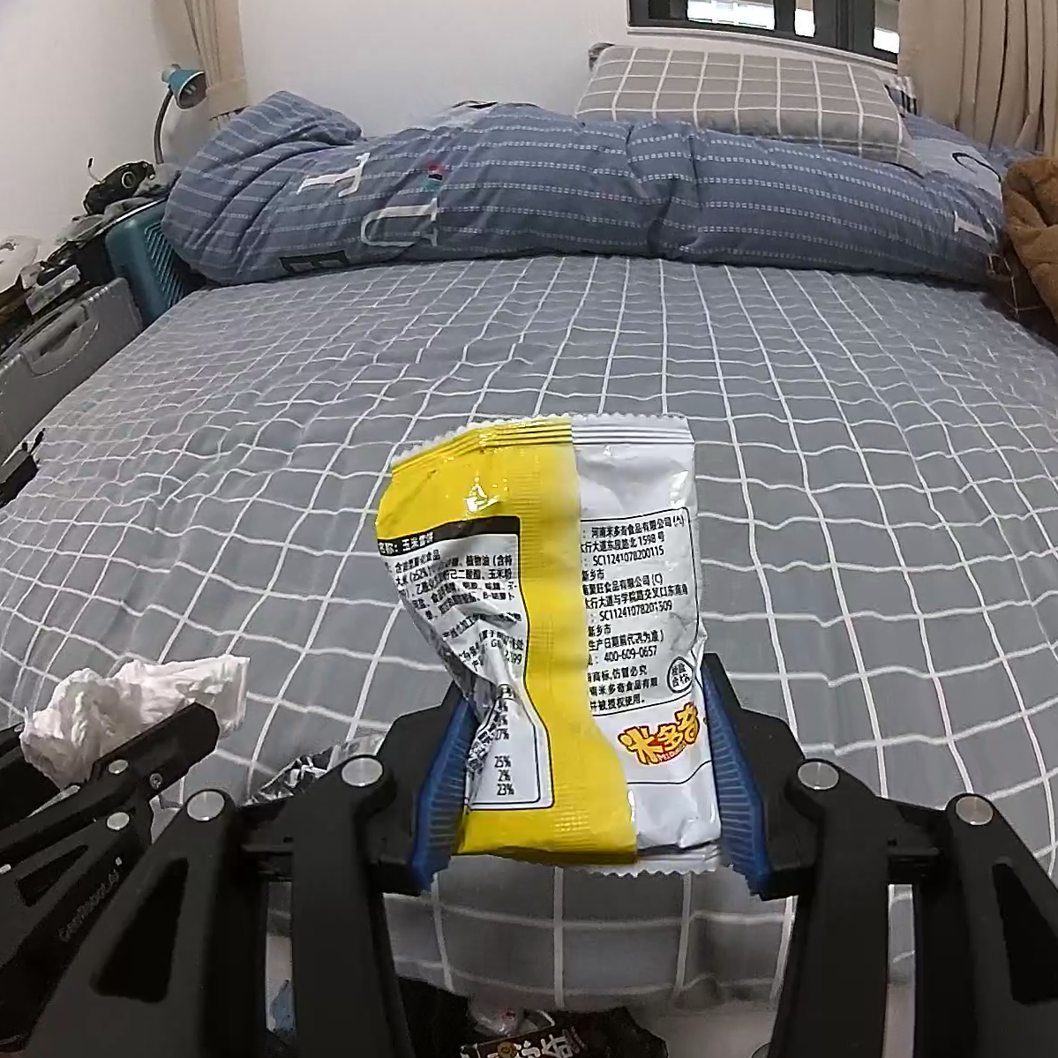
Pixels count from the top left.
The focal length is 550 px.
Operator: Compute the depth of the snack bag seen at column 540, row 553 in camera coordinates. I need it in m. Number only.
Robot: 0.111
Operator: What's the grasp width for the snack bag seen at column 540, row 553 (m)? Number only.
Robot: 0.054
